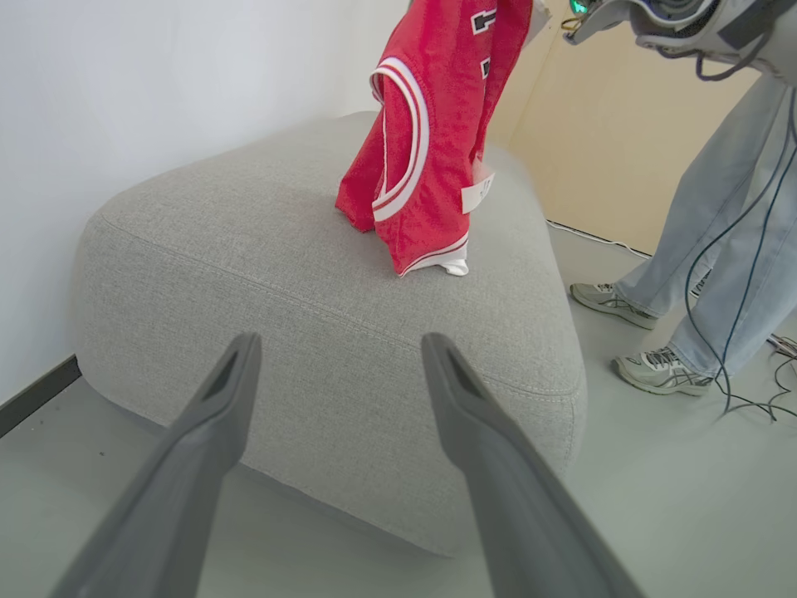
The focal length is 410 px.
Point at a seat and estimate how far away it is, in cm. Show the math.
Position in the image: (284, 273)
Endpoints: (122, 192), (586, 408)
Span in pixels = √((586 - 122)² + (408 - 192)²) = 512 px
Real span ≈ 48.6 cm
Distance from the camera = focal length × real span / span in pixels = 410 × 48.6 / 512 = 38.9 cm
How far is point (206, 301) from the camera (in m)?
0.355
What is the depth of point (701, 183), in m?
0.887
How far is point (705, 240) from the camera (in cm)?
91.6
